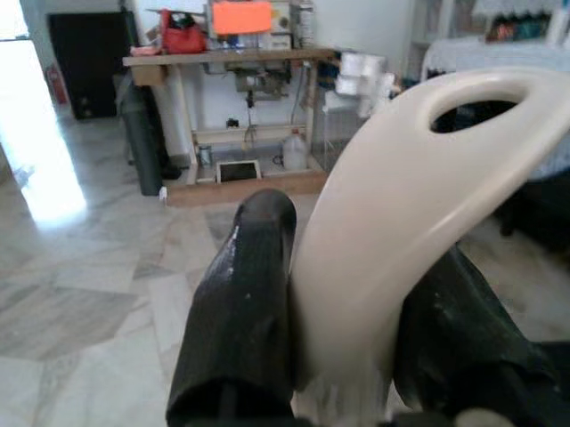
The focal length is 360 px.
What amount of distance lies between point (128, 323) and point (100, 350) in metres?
0.107

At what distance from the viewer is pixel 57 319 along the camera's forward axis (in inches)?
43.24

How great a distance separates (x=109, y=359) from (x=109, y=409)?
5.76 inches

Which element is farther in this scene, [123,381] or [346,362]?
[123,381]

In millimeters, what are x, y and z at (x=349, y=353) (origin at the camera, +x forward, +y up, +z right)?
(62, -25, 12)

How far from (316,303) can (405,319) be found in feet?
0.057

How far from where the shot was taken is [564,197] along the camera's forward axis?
886mm

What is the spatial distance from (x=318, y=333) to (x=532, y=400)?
0.046m

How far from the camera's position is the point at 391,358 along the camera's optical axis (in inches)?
2.64

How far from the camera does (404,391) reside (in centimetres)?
6.7

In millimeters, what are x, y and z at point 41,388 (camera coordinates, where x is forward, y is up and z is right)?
(902, -450, -604)

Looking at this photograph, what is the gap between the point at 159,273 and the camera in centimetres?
128.9

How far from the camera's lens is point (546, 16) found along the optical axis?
4.120 feet

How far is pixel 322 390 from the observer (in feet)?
0.218

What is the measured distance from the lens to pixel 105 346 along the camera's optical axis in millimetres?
1006

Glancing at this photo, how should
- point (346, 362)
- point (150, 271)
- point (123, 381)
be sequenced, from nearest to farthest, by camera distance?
point (346, 362) < point (123, 381) < point (150, 271)

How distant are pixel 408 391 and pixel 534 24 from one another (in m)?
1.564

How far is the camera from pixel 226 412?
0.069 metres

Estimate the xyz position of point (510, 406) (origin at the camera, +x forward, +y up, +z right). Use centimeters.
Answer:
(7.1, -3.9, 4.6)

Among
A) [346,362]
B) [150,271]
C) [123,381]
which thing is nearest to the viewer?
[346,362]

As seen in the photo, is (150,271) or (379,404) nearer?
(379,404)

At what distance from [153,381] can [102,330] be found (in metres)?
0.262
